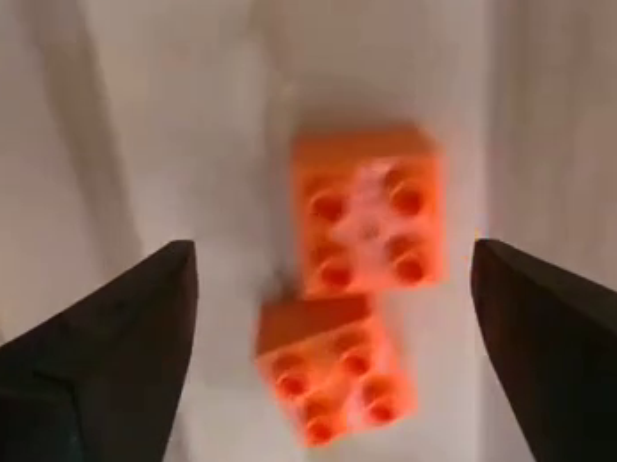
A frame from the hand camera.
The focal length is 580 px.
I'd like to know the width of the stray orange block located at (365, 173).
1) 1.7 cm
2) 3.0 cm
2) 3.0 cm

